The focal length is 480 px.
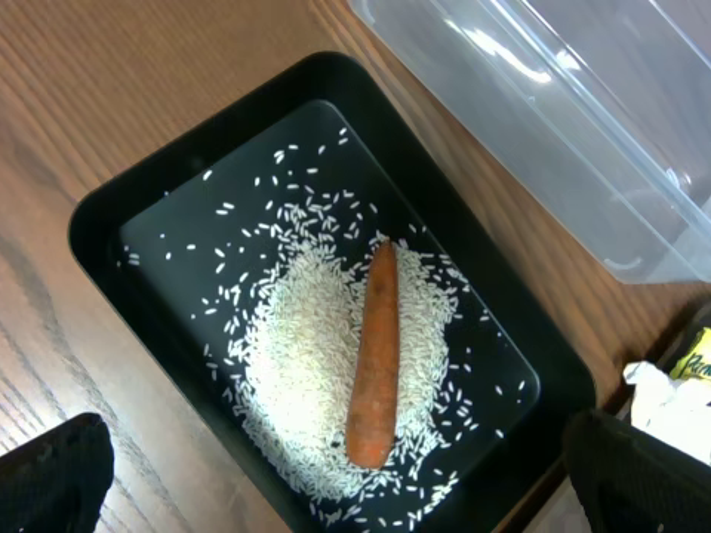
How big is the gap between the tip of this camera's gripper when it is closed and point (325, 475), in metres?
0.20

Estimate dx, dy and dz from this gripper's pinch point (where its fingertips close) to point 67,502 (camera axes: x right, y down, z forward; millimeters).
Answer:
(-46, 8, -14)

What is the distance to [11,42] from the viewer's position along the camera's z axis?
0.27m

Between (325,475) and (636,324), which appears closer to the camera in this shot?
(325,475)

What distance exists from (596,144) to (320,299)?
6.85 inches

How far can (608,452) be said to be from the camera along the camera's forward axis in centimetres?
7.9

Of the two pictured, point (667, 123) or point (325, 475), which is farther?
point (667, 123)

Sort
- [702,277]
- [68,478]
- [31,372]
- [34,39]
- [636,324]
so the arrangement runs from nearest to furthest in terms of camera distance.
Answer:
[68,478], [31,372], [34,39], [702,277], [636,324]

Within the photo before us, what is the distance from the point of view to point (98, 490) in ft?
0.30

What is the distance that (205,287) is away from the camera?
0.27 meters

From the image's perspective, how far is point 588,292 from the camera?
349 millimetres

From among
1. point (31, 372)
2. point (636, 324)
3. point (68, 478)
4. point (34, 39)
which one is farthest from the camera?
point (636, 324)

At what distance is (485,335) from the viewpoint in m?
0.32

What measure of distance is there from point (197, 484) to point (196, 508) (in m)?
0.01

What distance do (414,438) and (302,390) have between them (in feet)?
0.25

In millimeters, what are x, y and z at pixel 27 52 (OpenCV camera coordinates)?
(-189, -123, 267)

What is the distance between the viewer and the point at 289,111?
0.30m

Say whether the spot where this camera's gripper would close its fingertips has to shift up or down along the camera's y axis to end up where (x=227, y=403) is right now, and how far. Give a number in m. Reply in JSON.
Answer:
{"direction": "down", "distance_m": 0.044}

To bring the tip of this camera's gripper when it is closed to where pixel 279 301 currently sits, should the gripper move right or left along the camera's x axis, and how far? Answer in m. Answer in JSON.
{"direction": "left", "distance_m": 0.040}

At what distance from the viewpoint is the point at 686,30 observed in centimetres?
31.6

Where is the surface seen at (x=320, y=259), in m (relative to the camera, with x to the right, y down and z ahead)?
(-0.022, -0.004, 0.294)

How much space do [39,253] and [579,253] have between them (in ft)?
1.14

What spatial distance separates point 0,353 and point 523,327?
303mm

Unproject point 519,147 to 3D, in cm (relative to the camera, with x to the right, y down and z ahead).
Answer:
(10.4, -7.6, 31.1)

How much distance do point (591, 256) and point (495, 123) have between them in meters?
0.13

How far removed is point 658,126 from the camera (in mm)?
375

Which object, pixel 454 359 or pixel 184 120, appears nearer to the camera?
pixel 184 120
